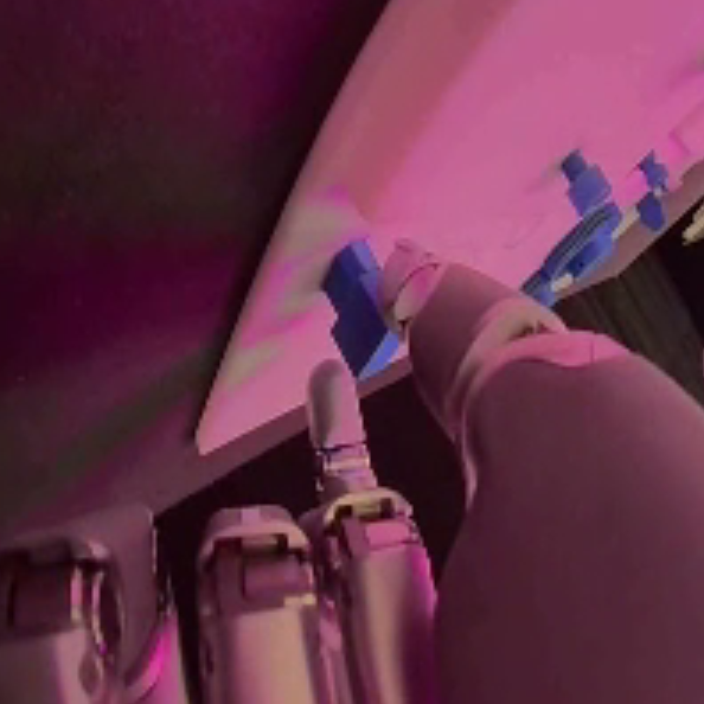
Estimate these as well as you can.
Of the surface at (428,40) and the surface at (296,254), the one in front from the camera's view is the surface at (428,40).
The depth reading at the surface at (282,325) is six inches.
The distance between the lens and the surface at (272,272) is five inches.
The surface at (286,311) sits six inches from the camera.
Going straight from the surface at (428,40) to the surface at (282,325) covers three inches.
